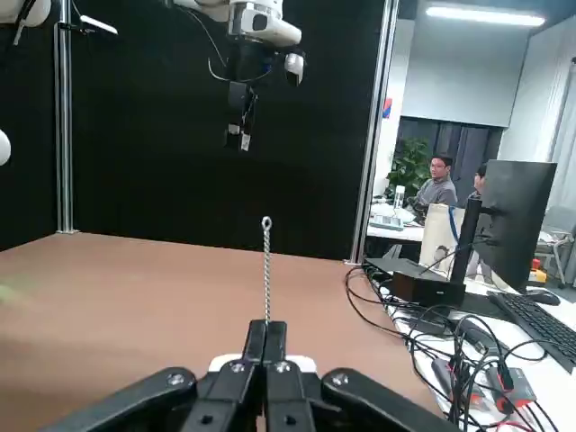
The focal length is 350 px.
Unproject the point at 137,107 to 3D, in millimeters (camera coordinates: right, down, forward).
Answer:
(-577, -418, 1316)

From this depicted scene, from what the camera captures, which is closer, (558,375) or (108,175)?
(558,375)

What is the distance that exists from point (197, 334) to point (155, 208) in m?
0.77

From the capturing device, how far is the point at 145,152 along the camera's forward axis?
1346mm

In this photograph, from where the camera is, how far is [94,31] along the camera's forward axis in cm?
124.7

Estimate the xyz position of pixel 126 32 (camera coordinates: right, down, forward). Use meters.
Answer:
(-0.599, -0.680, 1.271)

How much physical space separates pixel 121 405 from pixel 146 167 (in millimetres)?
1387

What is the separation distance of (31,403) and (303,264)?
0.91 metres

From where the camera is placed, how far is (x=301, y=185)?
4.403 feet

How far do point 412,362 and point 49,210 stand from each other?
134.4 centimetres

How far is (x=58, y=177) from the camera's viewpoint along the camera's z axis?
1.33 meters

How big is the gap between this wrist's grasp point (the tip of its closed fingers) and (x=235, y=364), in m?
0.05

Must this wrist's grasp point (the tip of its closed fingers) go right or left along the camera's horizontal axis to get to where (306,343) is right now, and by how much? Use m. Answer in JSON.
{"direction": "right", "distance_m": 0.046}

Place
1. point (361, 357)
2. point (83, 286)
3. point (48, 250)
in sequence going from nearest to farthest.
point (361, 357)
point (83, 286)
point (48, 250)

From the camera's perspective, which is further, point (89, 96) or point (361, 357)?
point (89, 96)

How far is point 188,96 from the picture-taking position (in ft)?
4.28

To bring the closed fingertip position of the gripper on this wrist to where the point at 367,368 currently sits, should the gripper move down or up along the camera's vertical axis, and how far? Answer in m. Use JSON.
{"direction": "down", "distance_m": 0.247}

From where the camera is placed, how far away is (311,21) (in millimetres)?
1226

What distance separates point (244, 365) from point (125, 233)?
4.762 ft

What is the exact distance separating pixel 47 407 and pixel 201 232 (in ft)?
2.98

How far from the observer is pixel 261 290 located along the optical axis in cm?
103.6

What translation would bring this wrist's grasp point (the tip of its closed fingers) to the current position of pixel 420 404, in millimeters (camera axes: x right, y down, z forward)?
(238, 273, 449)

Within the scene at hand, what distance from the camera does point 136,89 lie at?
4.279 ft

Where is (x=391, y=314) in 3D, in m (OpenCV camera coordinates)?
(0.278, 0.265, 0.950)

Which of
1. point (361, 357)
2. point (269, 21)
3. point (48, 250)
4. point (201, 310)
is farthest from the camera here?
point (48, 250)

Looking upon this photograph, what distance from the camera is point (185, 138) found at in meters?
1.33

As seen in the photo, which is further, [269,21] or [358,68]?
[358,68]
